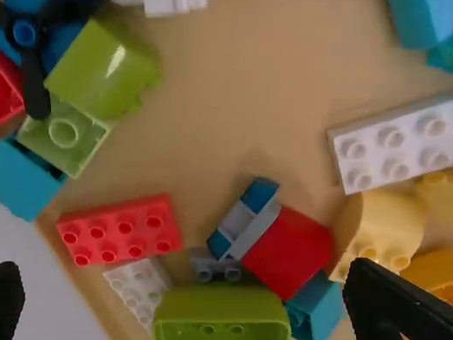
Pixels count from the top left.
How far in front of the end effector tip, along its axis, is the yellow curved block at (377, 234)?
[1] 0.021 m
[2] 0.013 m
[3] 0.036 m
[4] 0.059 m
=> [4] 0.059 m
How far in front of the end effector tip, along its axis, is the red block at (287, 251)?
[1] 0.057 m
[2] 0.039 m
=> [1] 0.057 m
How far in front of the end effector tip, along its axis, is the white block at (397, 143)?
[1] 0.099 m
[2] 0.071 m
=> [2] 0.071 m
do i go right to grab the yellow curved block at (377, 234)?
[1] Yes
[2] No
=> [1] Yes
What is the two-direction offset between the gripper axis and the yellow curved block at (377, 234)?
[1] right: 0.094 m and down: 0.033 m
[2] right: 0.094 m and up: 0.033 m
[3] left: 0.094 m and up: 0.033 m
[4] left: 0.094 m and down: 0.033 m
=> [1] right: 0.094 m and down: 0.033 m
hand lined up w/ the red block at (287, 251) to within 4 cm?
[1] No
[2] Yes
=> [1] No
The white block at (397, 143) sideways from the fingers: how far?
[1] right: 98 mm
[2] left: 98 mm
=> [1] right: 98 mm
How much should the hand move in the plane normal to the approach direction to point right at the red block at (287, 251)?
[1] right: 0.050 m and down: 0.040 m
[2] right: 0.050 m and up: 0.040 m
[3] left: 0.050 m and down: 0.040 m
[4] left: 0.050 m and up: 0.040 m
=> [1] right: 0.050 m and down: 0.040 m
